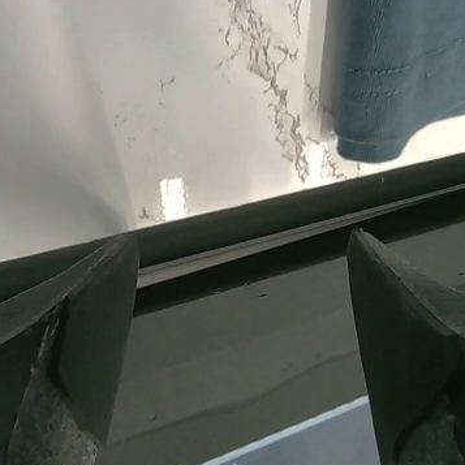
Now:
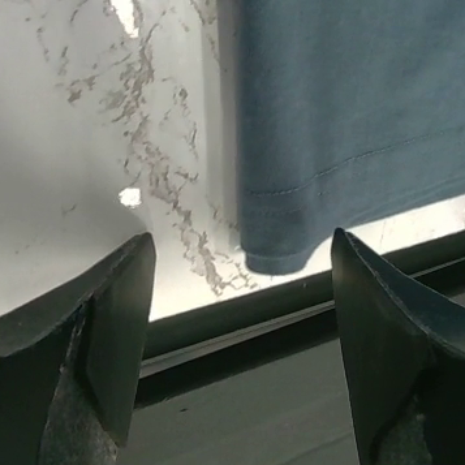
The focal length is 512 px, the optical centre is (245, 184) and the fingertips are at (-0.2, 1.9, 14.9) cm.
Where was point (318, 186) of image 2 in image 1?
[424, 68]
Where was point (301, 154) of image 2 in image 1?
[412, 29]
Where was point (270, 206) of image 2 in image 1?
[374, 86]
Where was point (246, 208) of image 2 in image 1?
[347, 88]
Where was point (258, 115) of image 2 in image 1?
out of view
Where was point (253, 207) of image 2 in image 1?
[355, 87]
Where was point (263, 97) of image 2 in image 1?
out of view
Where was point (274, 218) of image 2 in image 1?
[377, 99]
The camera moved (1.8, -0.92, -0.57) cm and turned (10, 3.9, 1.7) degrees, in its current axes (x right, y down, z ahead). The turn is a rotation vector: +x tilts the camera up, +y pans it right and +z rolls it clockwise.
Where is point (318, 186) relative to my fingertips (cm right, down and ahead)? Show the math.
Same point in image 1: (424, 68)
Lens distortion: small
With the camera's turn undone = (424, 68) rotated by (-10, -3.9, -1.7) degrees = (380, 156)
Shift in x = 380 - 318 = 62 px
Pixels from centre = 380 - 245 = 135 px
Depth = (focal length * move right - pixels from centre * move ahead) / shift = (512 * 1.8 - 135 * (-0.57)) / 62 = (921.6 - (-76.95)) / 62 = 998.55 / 62 = 16.1 cm
Right of the camera = (x - centre x) * depth / focal length = (318 - 245) * 16.1 / 512 = 2.3 cm
Down from the camera = (y - centre y) * depth / focal length = (186 - 184) * 16.1 / 512 = 0.1 cm
From the fingertips = (right, down, depth) - fingertips = (2.3, 0.1, 16.1) - (-0.2, 1.9, 14.9) = (2.5, -1.8, 1.2) cm
Would the fingertips close on that exact spot? no
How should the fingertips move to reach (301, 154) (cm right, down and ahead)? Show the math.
Same point in image 1: (412, 29)
Lens distortion: small
With the camera's turn undone = (412, 29) rotated by (-10, -3.9, -1.7) degrees = (366, 120)
Shift in x = 366 - 301 = 65 px
Pixels from centre = 366 - 245 = 121 px
Depth = (focal length * move right - pixels from centre * move ahead) / shift = (512 * 1.8 - 121 * (-0.57)) / 65 = (921.6 - (-68.97)) / 65 = 990.57 / 65 = 15.2 cm
Right of the camera = (x - centre x) * depth / focal length = (301 - 245) * 15.2 / 512 = 1.7 cm
Down from the camera = (y - centre y) * depth / focal length = (154 - 184) * 15.2 / 512 = -0.9 cm
From the fingertips = (right, down, depth) - fingertips = (1.7, -0.9, 15.2) - (-0.2, 1.9, 14.9) = (1.9, -2.8, 0.3) cm
Would the fingertips close on that exact spot? no
